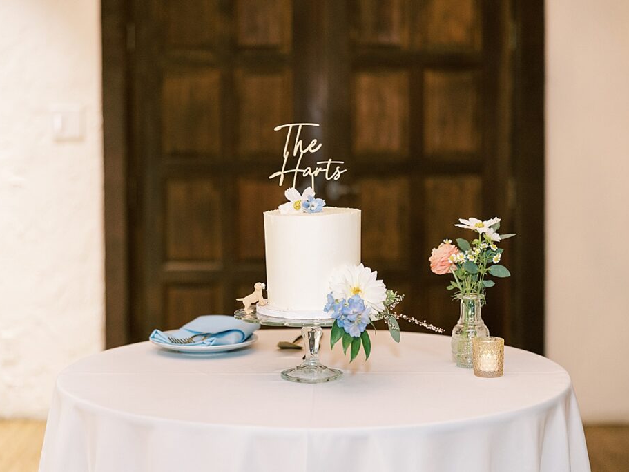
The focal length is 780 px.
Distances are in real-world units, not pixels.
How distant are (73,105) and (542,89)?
1999 mm

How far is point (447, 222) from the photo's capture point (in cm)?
341

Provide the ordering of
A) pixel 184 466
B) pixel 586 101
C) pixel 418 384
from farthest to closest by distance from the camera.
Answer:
pixel 586 101 > pixel 418 384 > pixel 184 466

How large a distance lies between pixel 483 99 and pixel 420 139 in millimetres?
326

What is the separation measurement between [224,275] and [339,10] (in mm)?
1258

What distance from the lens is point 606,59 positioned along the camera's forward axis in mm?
3298

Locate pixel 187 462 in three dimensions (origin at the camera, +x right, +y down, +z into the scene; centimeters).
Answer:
(-21, 37, 127)

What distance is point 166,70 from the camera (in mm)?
3413

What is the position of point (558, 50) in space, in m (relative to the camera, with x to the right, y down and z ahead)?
(1.03, -0.79, 3.31)

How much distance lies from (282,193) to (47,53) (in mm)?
1171

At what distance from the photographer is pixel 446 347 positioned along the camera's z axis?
190 centimetres

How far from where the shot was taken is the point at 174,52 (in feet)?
11.2

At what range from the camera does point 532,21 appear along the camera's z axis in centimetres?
330

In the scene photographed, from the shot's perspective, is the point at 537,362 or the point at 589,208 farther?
the point at 589,208

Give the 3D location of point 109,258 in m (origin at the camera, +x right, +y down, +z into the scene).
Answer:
(-0.89, 0.10, 3.36)

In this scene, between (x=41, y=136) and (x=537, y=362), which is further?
(x=41, y=136)

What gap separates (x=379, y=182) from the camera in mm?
3419

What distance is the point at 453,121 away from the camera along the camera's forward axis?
11.2 ft

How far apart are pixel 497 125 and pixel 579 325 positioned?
0.93 m

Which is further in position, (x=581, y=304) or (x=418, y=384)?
(x=581, y=304)

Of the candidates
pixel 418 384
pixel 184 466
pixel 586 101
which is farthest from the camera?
pixel 586 101

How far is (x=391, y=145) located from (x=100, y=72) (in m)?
1.30

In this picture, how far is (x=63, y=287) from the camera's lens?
339 centimetres
